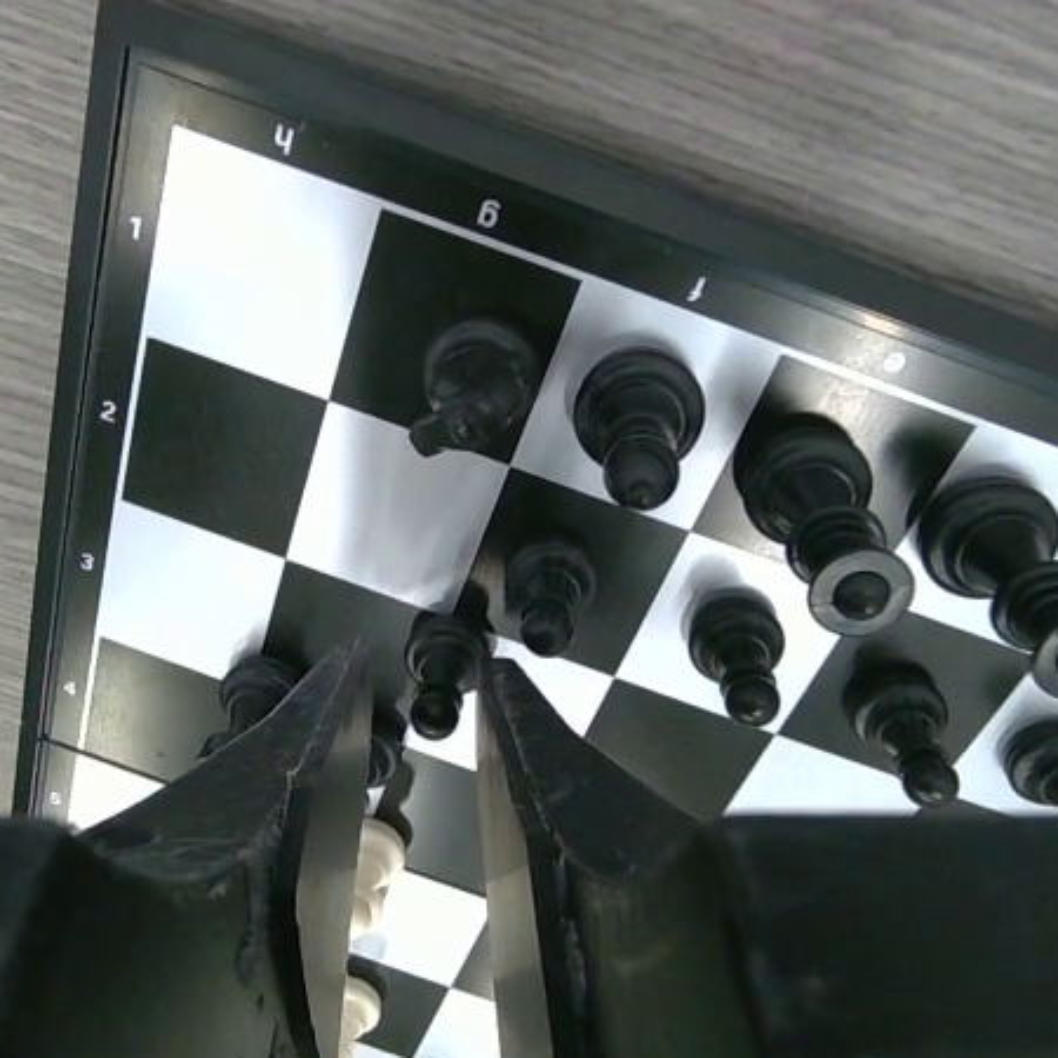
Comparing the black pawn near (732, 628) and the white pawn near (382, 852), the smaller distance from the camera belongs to the black pawn.
